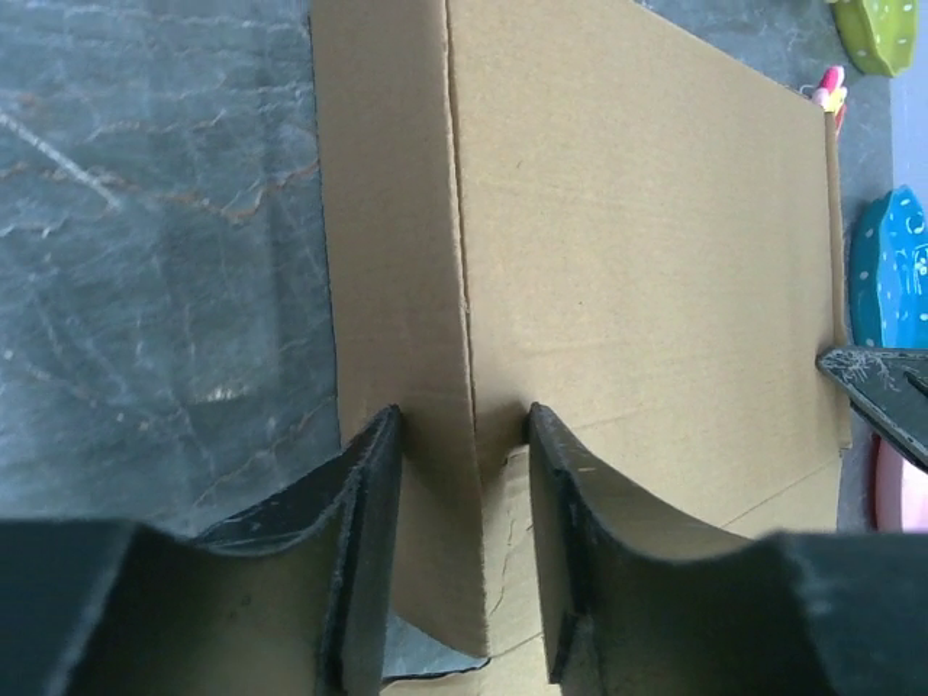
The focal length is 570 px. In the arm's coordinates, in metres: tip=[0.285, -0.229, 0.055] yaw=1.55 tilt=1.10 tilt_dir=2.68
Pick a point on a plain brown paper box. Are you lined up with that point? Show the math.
Plain brown paper box: at (585, 216)
Where the gripper would land if lowered vertically: (466, 420)
Offset right in the picture ≈ 0.030 m
Offset up in the picture ≈ 0.057 m
Picture right, in the arm's axes = (cos(yaw), sin(yaw)) = (cos(1.55), sin(1.55)) = (0.021, 1.000)
Picture up, in the arm's axes = (-sin(yaw), cos(yaw)) = (-1.000, 0.021)
Move = offset right * picture right + offset up * picture up = 0.030 * (0.021, 1.000) + 0.057 * (-1.000, 0.021) = (-0.056, 0.031) m
Target = tip + move = (0.285, -0.229) + (-0.056, 0.031) = (0.229, -0.198) m
Length of the move = sqrt((-0.056)^2 + 0.031^2) = 0.064 m
Lined up (within 0.02 m)? 0.064 >= 0.02, so no
